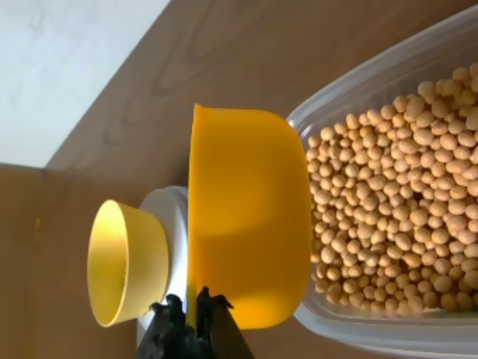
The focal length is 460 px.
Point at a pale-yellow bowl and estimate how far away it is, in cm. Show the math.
Pixel: (129, 243)
Edges: (128, 206), (128, 319)
Size in pixels = 319 − 206 = 113 px
Physical size ≈ 9.9 cm
Distance from the camera = focal length × physical size ÷ size in pixels = 460 × 9.9 ÷ 113 = 40.3 cm
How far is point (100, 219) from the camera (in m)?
0.471
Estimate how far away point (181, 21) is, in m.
0.549
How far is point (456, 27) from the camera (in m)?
0.165
